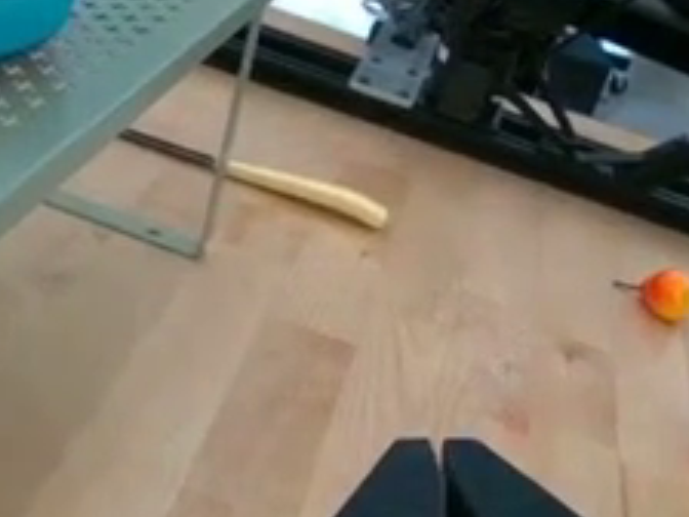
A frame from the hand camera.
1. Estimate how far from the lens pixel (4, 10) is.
276 mm.
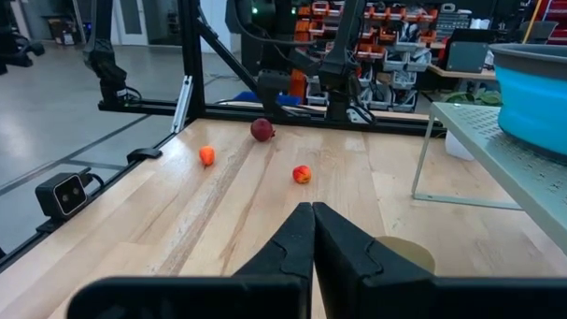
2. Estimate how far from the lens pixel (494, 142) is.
282 mm.
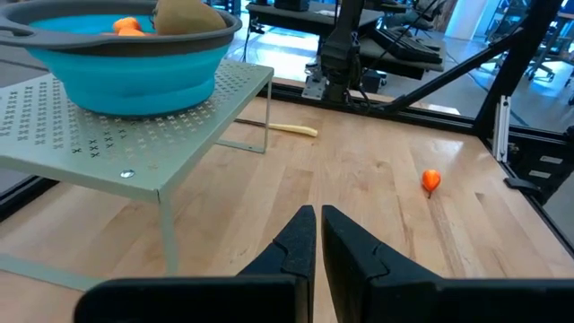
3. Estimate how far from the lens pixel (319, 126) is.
645 mm.
